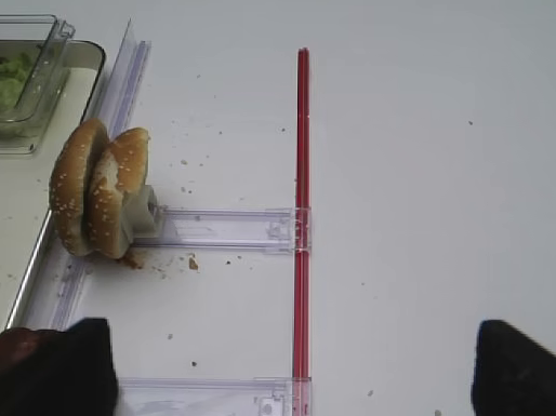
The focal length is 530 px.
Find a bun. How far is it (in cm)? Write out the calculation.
Pixel: (83, 148)
Edge pixels: (66, 248), (85, 121)
Apparent size = sqrt((85 - 66)**2 + (248 - 121)**2) = 128 px
True size ~ 8.4 cm
Distance = focal length * true size / apparent size = 530 * 8.4 / 128 = 34.8 cm
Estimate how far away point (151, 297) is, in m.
0.374
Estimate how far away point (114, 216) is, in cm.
33.3
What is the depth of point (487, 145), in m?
0.468
